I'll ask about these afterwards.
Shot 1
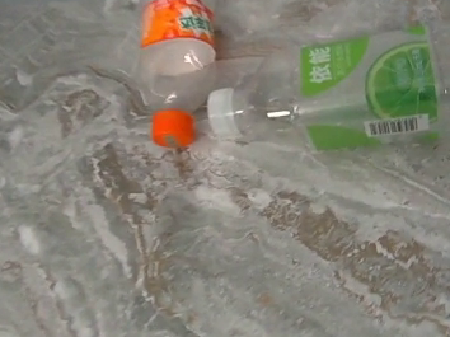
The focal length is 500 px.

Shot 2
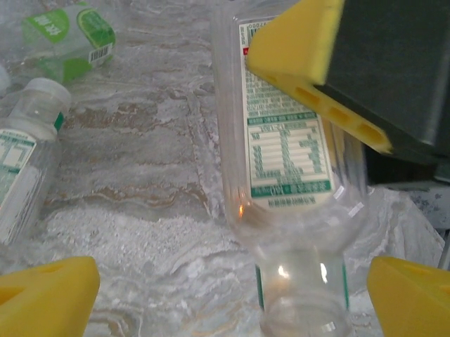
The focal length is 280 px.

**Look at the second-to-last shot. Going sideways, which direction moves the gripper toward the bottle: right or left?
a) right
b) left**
a) right

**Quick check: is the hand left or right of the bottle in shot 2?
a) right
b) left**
a) right

